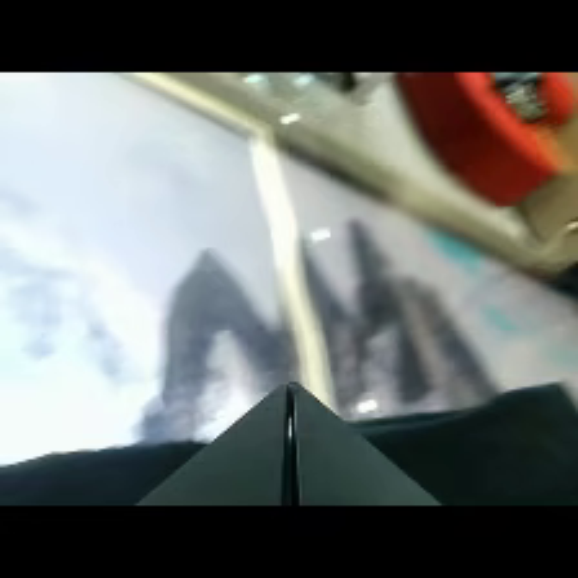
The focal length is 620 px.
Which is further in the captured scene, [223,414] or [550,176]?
[550,176]

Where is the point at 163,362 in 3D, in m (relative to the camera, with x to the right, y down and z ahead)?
(-0.094, 0.055, 0.541)

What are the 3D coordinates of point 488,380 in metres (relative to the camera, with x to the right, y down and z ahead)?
(0.324, 0.121, 0.922)

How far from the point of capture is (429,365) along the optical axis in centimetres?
84.0

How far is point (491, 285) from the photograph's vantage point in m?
1.142

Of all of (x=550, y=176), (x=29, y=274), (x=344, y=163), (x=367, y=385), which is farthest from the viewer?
(x=550, y=176)

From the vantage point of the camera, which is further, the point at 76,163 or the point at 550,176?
the point at 550,176

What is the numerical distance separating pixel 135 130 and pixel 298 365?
0.325 meters

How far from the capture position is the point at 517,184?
3981 mm

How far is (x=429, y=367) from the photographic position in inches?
32.96

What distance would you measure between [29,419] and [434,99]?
155.41 inches

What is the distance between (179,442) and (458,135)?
3.750 meters

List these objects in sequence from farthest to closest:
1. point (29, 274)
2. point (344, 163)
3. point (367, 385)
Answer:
point (344, 163) → point (367, 385) → point (29, 274)

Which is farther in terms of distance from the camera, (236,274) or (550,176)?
(550,176)

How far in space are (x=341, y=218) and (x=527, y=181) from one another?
3.486 metres

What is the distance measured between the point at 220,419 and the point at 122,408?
95mm

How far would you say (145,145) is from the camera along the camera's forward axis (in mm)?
704

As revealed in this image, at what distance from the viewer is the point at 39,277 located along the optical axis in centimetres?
50.6

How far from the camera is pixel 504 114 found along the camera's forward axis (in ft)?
12.980

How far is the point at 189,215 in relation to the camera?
68.3 cm

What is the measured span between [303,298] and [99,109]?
1.028ft

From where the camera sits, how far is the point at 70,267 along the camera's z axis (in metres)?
0.532

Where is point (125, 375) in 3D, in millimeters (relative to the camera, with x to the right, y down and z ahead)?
(-120, 62, 507)
